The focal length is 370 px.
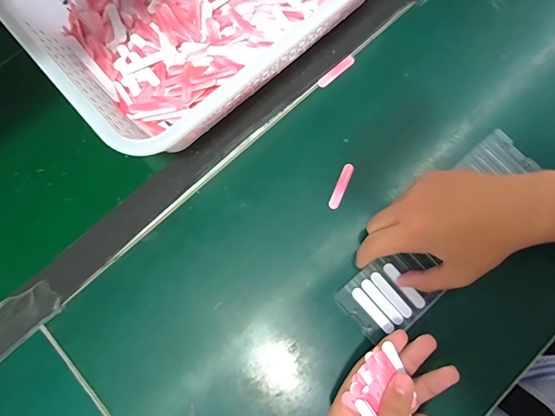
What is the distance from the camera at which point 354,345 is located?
0.345 metres

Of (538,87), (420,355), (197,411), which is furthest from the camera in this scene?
(538,87)

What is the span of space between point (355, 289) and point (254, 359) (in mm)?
117

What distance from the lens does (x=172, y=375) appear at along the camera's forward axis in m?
0.356

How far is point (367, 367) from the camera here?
0.974 ft

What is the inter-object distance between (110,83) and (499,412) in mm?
530

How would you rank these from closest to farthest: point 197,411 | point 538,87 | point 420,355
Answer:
point 420,355 < point 197,411 < point 538,87

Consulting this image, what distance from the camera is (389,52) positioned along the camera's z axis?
0.413 metres

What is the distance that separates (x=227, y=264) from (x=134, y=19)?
29.0 cm

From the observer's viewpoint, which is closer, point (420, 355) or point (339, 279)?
point (420, 355)

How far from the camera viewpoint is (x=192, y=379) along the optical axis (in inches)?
13.98

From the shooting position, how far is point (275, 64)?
39.2 centimetres

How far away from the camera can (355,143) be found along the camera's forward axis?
39.4cm

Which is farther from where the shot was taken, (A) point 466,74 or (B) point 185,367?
(A) point 466,74

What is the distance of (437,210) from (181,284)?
0.820ft

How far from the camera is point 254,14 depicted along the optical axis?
41.3cm

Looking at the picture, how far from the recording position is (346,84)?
1.350 ft

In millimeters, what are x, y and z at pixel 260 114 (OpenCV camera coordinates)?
(-17, -102, 408)

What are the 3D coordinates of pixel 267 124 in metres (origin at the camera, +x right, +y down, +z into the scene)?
(-0.010, -0.091, 0.406)

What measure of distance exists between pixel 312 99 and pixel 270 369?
0.932ft

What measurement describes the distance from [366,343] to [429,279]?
0.283 ft

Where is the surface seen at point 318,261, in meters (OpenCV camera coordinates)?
(0.042, 0.054, 0.371)
